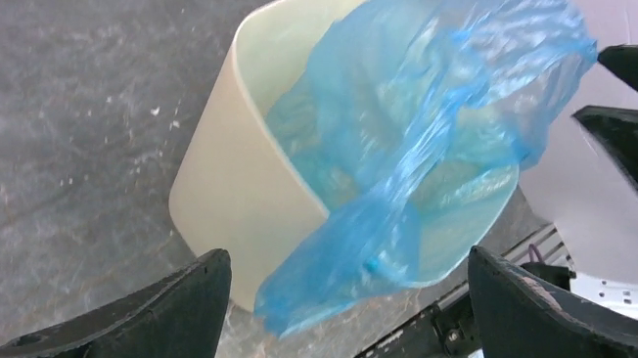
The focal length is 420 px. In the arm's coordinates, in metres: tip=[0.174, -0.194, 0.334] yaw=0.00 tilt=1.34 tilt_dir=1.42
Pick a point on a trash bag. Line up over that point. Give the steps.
Trash bag: at (425, 100)
Spot straight below the gripper: (170, 340)
Error right in the picture ~ 0.035 m
Error up in the picture ~ 0.075 m
Picture right, in the arm's axes = (cos(yaw), sin(yaw)) = (cos(0.00), sin(0.00)) = (1.000, 0.000)
Picture up, in the arm's axes = (-sin(yaw), cos(yaw)) = (0.000, 1.000)
Move = error right * picture right + error up * picture up = 0.035 * (1.000, 0.000) + 0.075 * (0.000, 1.000) = (0.035, 0.075) m
Target = tip + move = (0.174, -0.194) + (0.035, 0.075) = (0.209, -0.119) m
Distance to move = sqrt(0.035**2 + 0.075**2) = 0.083 m
Lined up to begin with (within 0.02 m)? 0.083 >= 0.02, so no
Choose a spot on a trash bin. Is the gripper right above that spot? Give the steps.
Trash bin: at (247, 208)
Spot straight below the gripper: (170, 340)
Error right in the picture ~ 0.004 m
Error up in the picture ~ 0.069 m
Picture right, in the arm's axes = (cos(yaw), sin(yaw)) = (cos(0.00), sin(0.00)) = (1.000, 0.000)
Picture up, in the arm's axes = (-sin(yaw), cos(yaw)) = (0.000, 1.000)
Move = error right * picture right + error up * picture up = 0.004 * (1.000, 0.000) + 0.069 * (0.000, 1.000) = (0.004, 0.069) m
Target = tip + move = (0.174, -0.194) + (0.004, 0.069) = (0.178, -0.125) m
Distance to move = sqrt(0.004**2 + 0.069**2) = 0.069 m
Lined up (within 0.02 m)? 0.069 >= 0.02, so no
